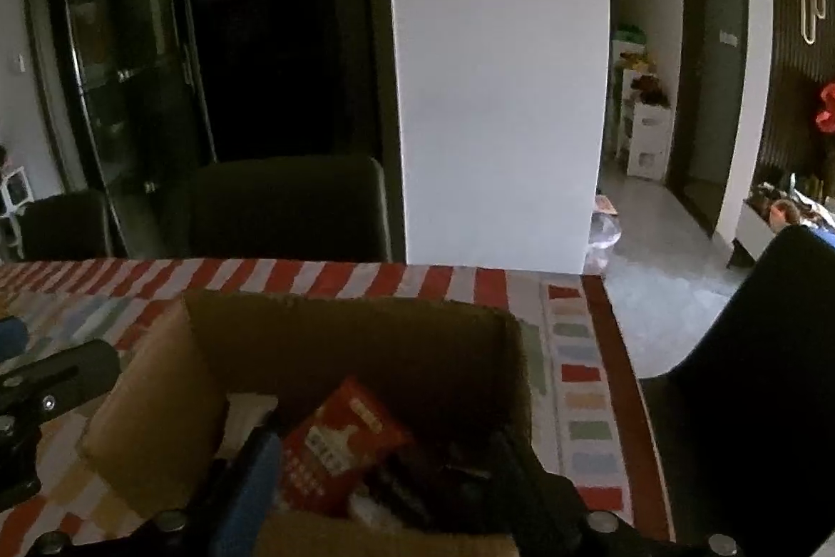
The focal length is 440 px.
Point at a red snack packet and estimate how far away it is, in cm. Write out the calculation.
Location: (349, 431)
Edges: (302, 423), (360, 480)
Size in the image = √((360 − 302)² + (480 − 423)²) = 81 px
Actual size ≈ 5.5 cm
Depth = focal length × actual size ÷ size in the image = 440 × 5.5 ÷ 81 = 29.9 cm
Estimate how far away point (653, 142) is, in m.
2.722
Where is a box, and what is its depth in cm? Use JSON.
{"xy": [444, 364], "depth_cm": 29.0}
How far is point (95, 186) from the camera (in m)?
1.666
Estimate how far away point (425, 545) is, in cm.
15.5
